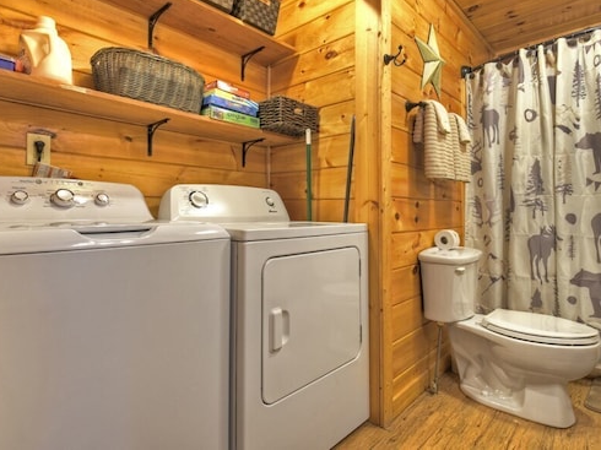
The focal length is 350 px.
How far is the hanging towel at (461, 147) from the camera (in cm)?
196.7
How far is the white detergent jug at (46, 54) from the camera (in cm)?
115.3
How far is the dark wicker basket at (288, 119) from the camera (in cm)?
171.0
